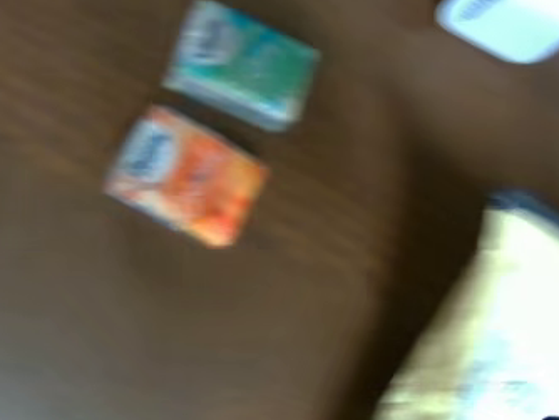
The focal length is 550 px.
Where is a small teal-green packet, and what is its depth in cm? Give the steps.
Position in the image: (243, 69)
Endpoints: (224, 110), (261, 24)
Apparent size = √((261 - 224)² + (110 - 24)²) = 94 px
Physical size ≈ 5.5 cm
Depth = focal length × physical size / apparent size = 550 × 5.5 / 94 = 32.2 cm
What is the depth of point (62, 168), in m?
0.305
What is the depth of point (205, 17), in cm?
31.1
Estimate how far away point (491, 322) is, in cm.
24.1
